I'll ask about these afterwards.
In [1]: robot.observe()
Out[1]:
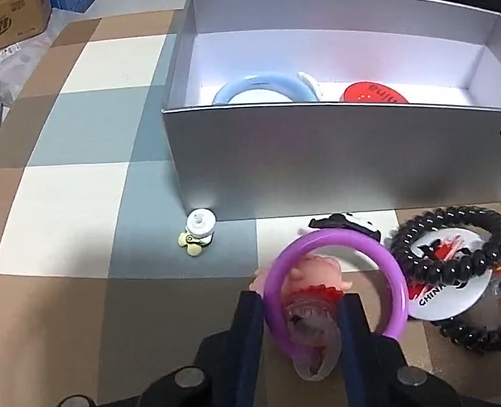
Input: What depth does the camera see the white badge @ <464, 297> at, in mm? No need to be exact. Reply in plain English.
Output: Maybe 119 mm.
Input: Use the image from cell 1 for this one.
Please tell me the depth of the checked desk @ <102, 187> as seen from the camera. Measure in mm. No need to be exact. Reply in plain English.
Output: About 176 mm.
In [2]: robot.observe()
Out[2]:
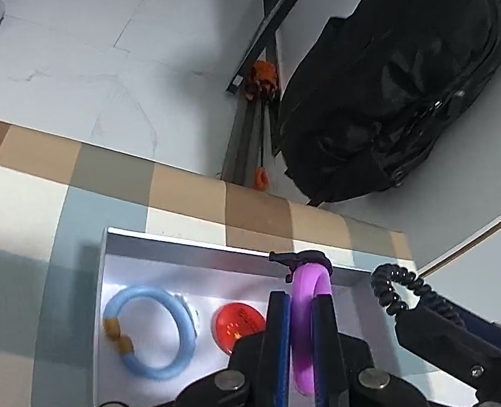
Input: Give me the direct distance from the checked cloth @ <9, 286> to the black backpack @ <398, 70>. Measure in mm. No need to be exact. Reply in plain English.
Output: ~447 mm
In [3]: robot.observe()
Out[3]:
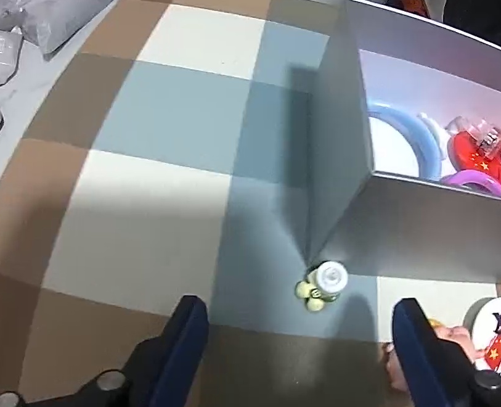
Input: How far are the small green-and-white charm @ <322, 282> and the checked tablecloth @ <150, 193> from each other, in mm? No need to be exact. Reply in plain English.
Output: Looks like 75 mm.
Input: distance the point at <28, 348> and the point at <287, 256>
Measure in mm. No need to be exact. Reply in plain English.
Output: Close to 104 mm.
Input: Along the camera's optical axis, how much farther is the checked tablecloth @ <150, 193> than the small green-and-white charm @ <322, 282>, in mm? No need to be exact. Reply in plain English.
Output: Just about 20 mm.
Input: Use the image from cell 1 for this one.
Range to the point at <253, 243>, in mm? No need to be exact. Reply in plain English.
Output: That's 158 mm.
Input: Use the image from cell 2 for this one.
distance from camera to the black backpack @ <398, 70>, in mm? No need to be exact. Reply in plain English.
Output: The camera is 418 mm from the black backpack @ <398, 70>.
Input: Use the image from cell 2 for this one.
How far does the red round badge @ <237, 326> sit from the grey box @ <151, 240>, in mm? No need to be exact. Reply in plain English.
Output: Just about 91 mm.
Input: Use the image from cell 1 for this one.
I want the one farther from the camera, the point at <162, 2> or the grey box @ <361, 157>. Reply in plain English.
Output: The more distant is the point at <162, 2>.
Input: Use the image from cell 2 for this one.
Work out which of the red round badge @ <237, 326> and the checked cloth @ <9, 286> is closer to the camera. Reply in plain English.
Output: The checked cloth is the nearer one.
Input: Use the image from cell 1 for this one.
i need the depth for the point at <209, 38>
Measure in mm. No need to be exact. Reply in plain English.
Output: The camera is 190 mm from the point at <209, 38>.
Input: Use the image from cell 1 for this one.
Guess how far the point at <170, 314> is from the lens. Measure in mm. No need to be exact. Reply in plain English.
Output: Roughly 140 mm.
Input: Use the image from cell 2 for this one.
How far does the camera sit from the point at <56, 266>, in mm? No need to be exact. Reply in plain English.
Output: It's about 218 mm away.
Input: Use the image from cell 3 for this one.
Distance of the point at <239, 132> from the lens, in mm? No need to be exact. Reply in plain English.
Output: About 172 mm from the camera.
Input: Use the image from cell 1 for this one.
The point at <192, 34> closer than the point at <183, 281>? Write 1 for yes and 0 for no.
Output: 0
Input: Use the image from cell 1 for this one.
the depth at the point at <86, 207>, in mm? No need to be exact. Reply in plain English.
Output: It's about 170 mm away.
